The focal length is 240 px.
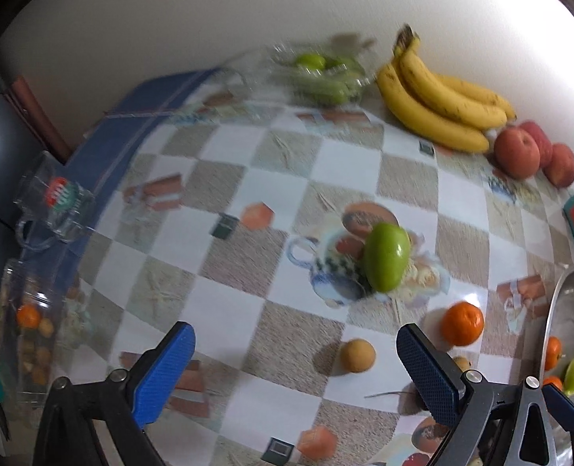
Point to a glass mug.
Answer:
[52,207]

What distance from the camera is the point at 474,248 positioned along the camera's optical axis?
18.7 centimetres

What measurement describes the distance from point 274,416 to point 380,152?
274 mm

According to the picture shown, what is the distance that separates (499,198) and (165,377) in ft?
1.13

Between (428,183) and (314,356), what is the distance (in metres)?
0.20

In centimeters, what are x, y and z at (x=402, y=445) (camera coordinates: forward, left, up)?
(12.0, -9.1, -16.6)

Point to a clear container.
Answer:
(28, 330)

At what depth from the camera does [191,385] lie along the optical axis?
0.16m

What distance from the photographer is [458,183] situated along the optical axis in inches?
8.65

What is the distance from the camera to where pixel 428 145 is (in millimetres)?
249

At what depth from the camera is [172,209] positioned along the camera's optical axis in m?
0.24

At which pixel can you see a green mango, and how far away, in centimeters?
(387, 257), 16.3 centimeters

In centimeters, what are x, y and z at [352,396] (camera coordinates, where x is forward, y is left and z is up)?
(14.8, -4.9, -12.2)

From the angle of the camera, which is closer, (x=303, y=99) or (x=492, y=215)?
(x=492, y=215)

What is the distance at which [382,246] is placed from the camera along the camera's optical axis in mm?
167

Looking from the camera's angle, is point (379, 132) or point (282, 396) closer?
point (282, 396)

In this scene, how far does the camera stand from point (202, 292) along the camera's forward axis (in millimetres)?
198

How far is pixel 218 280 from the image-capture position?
0.661 feet

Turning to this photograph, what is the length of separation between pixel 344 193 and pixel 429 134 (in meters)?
0.15

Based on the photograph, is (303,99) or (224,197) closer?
(224,197)
